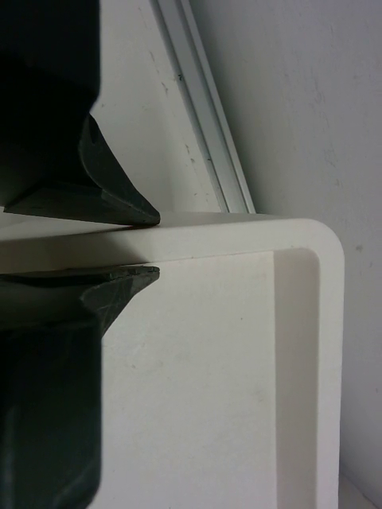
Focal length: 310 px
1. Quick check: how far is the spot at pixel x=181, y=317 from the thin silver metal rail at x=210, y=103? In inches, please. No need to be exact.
13 inches.
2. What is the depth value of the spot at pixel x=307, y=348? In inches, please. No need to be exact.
6 inches.
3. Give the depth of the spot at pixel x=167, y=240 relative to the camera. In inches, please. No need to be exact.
5 inches.
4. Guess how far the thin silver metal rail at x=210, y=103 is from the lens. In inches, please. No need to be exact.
16 inches.
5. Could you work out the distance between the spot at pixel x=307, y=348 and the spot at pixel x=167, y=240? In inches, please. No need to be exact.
4 inches.
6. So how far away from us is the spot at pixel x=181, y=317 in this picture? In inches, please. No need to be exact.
7 inches.
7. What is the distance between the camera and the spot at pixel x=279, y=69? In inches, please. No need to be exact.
13 inches.
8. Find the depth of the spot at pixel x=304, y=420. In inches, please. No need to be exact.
7 inches.
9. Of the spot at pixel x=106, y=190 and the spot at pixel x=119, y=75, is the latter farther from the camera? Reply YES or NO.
YES.
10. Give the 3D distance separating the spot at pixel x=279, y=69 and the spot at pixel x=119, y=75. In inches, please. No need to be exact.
7 inches.
